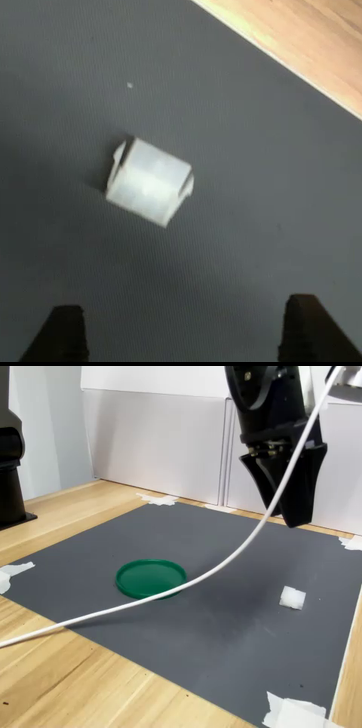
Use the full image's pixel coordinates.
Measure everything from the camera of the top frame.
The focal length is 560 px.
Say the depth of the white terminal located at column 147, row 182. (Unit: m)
About 0.21 m
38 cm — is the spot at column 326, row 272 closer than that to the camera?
Yes
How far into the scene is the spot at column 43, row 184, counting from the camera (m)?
About 0.21 m
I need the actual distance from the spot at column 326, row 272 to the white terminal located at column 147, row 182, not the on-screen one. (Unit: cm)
About 8 cm
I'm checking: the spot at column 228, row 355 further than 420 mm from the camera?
No
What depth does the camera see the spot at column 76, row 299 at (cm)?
About 22 cm
